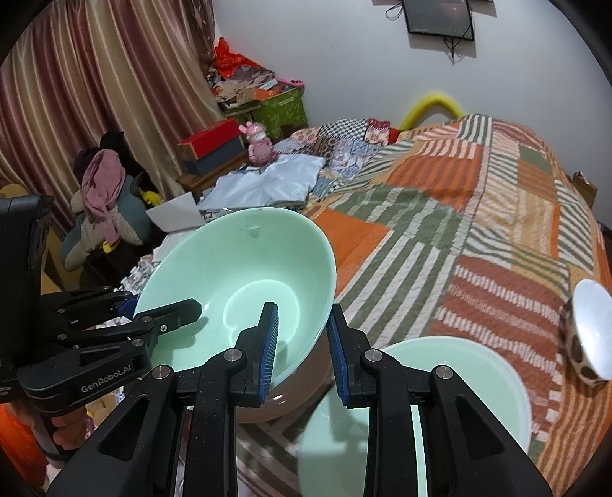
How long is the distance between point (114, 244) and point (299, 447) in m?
1.164

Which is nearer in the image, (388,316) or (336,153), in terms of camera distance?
(388,316)

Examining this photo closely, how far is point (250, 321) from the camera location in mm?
169

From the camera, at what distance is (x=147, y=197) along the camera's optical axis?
105.7 centimetres

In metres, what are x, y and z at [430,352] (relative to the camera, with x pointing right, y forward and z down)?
(0.111, 0.164, 0.083)

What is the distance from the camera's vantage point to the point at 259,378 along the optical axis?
0.069 m

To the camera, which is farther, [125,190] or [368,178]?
[125,190]

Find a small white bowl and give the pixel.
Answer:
(589, 337)

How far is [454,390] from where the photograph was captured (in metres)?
0.053

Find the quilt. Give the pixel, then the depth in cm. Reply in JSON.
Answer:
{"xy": [478, 214], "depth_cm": 30.8}

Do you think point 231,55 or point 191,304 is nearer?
point 191,304

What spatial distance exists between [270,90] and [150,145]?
0.882 metres

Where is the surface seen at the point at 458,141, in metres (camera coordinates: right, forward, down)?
(0.395, 0.439, -0.279)

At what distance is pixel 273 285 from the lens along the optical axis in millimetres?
175

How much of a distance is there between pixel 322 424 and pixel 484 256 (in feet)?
0.901

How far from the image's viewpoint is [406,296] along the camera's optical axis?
23.5 centimetres

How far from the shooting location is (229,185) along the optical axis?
0.825 meters

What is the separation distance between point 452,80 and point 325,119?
100.4 cm

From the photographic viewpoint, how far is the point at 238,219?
0.174 meters
